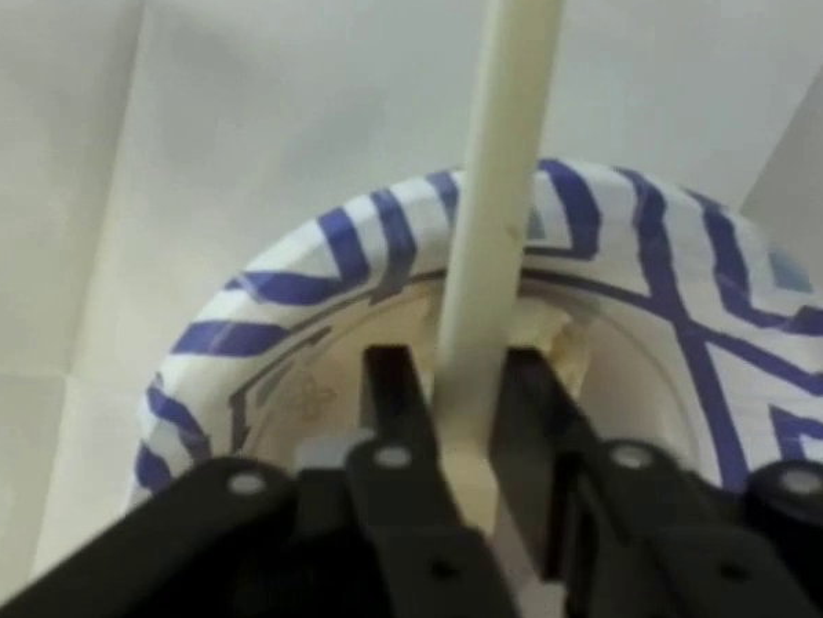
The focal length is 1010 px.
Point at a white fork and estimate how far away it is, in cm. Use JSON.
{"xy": [494, 214], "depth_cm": 15.3}
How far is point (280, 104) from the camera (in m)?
0.20
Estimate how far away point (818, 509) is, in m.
0.12
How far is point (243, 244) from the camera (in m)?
0.20
